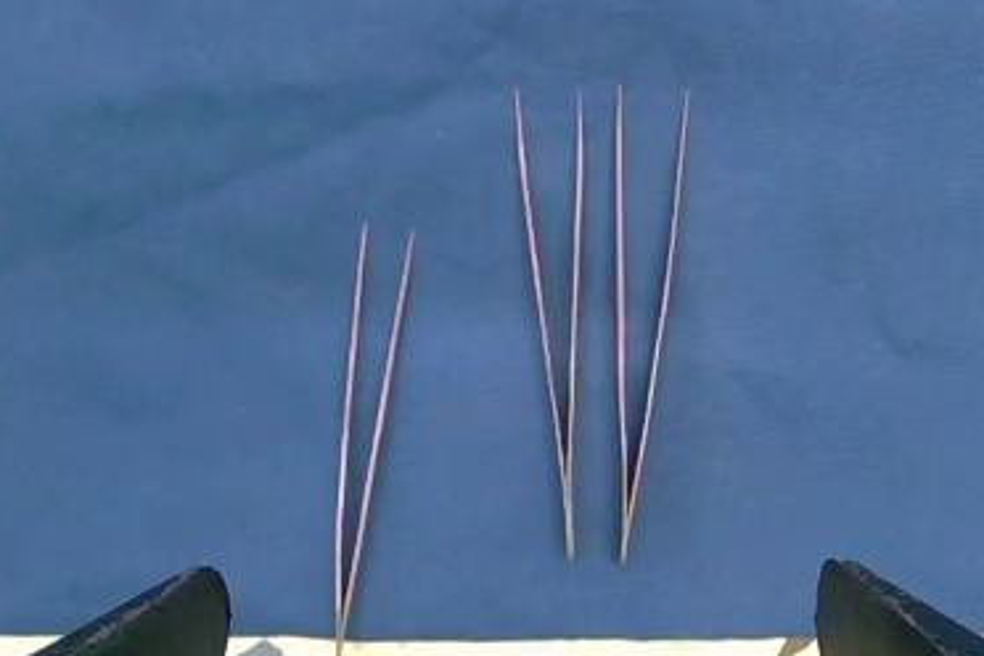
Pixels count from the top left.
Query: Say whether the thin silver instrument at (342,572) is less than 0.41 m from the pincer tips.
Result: yes
